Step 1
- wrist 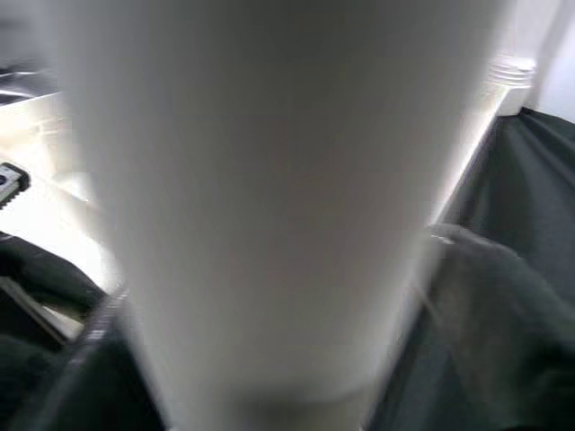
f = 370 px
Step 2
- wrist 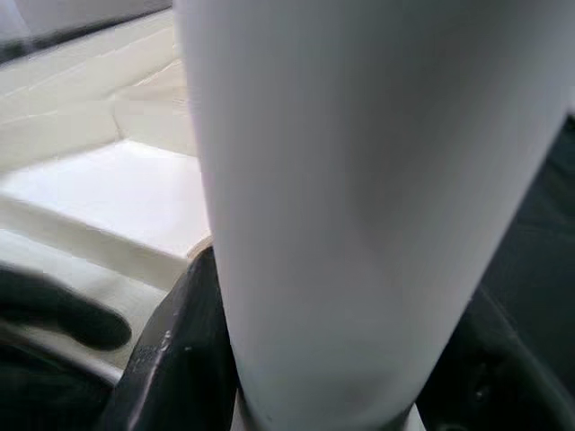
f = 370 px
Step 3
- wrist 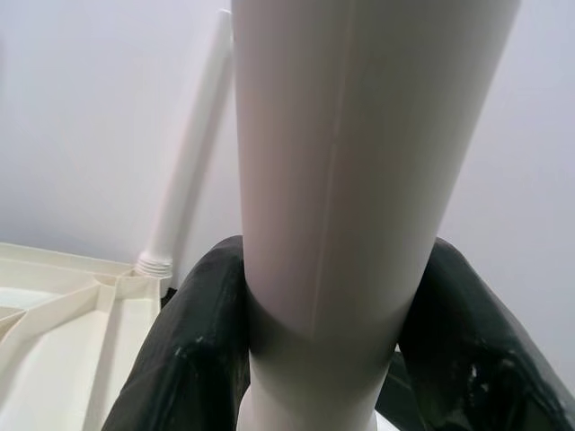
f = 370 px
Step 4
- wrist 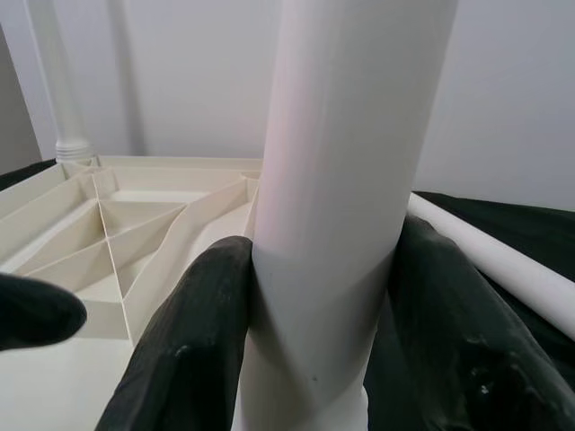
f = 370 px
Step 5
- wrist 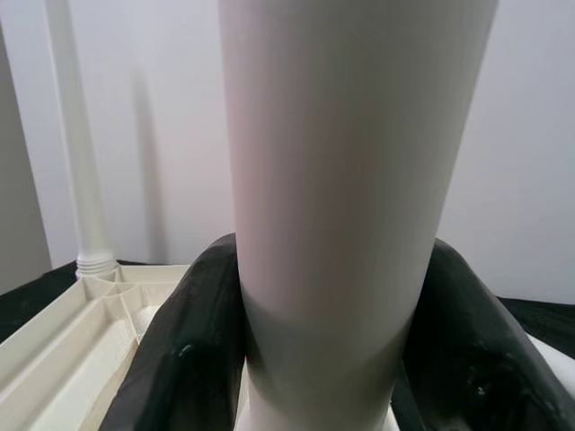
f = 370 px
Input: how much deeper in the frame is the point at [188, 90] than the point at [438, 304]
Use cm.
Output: approx. 40.9cm
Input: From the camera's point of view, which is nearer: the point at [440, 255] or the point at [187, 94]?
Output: the point at [440, 255]
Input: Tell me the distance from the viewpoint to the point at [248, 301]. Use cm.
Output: approx. 6.6cm
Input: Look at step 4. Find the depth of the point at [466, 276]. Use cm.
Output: approx. 6.5cm
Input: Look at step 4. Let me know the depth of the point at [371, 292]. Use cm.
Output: approx. 7.7cm
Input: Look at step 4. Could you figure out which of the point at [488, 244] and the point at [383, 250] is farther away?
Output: the point at [488, 244]
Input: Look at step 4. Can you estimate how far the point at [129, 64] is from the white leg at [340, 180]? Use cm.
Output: approx. 57.9cm
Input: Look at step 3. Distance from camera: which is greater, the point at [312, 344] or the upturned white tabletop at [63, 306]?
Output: the upturned white tabletop at [63, 306]
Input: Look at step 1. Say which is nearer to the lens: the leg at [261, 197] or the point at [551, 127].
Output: the leg at [261, 197]
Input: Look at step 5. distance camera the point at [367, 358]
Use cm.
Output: approx. 6.3cm
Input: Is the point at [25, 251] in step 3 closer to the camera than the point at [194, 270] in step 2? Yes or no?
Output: no
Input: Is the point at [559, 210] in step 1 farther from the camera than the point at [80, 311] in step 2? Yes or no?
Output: yes
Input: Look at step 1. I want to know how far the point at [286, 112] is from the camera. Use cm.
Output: approx. 4.1cm
